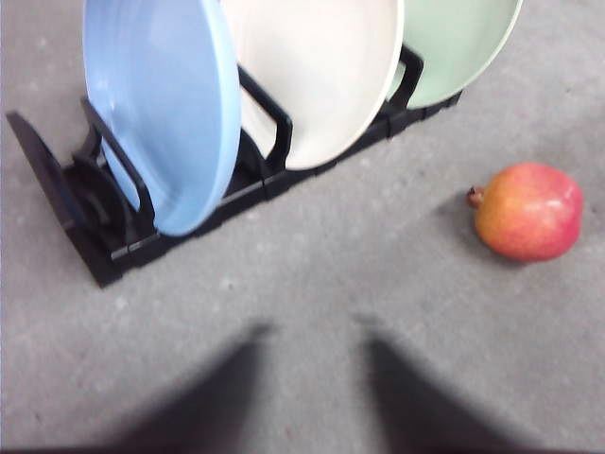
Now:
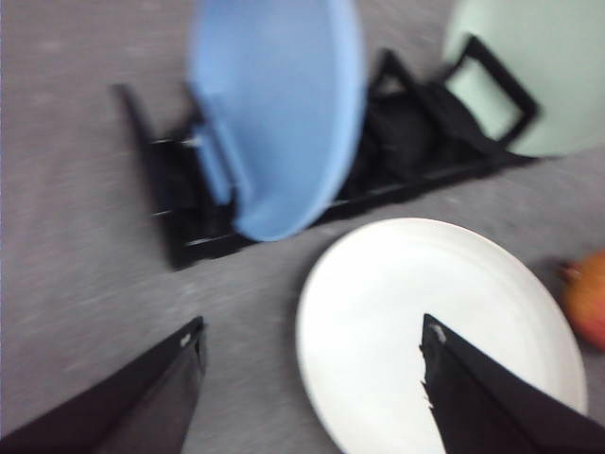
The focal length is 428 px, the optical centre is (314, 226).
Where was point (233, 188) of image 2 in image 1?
[139, 189]
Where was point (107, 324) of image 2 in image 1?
[43, 354]
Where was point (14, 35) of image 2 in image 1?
out of view
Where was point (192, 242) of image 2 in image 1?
[113, 254]
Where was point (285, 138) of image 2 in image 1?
[183, 131]
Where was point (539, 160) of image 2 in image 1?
[436, 110]
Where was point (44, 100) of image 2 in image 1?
out of view
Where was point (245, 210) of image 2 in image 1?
[159, 210]
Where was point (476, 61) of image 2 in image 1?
hidden
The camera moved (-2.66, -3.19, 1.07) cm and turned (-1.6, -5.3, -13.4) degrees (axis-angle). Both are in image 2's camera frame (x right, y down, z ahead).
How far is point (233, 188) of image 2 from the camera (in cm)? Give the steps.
In image 1: (139, 189)
Lens distortion: small
With the camera's turn undone = (139, 189) rotated by (1.6, 5.3, 13.4) degrees = (197, 144)
Parallax in y = 144 - 188 = -44 px
Pixels from centre = 144 - 226 = -82 px
Depth = (focal length * move down - pixels from centre * move ahead) / parallax = (428 * (-3.19) - (-82) * 1.07) / (-44) = (-1365.32 - (-87.74)) / (-44) = -1277.58 / (-44) = 29.0 cm
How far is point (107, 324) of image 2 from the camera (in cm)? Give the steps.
In image 1: (43, 354)
Lens distortion: small
With the camera's turn undone = (43, 354) rotated by (1.6, 5.3, 13.4) degrees = (77, 277)
Parallax in y = 277 - 324 = -47 px
Pixels from centre = 277 - 226 = 51 px
Depth = (focal length * move down - pixels from centre * move ahead) / parallax = (428 * (-3.19) - 51 * 1.07) / (-47) = (-1365.32 - 54.57) / (-47) = -1419.89 / (-47) = 30.2 cm
